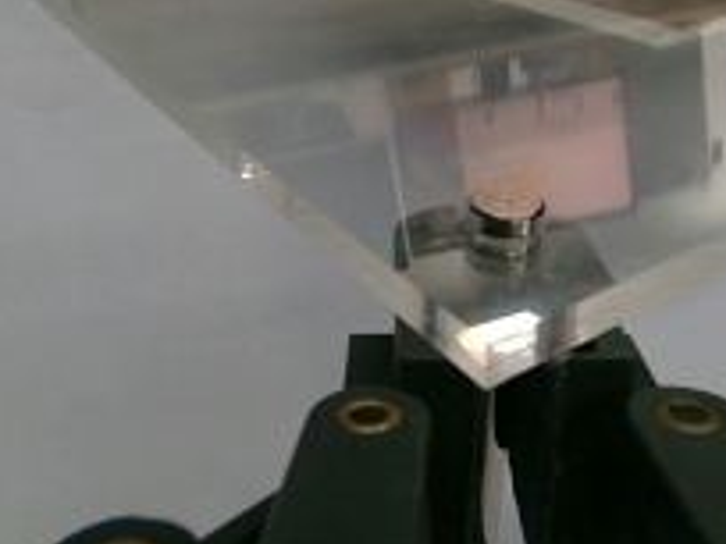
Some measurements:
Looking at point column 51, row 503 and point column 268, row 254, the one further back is point column 268, row 254.
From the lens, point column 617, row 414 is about three inches away.
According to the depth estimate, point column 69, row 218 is seven inches from the camera.
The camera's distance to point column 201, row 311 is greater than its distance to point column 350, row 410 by four inches.
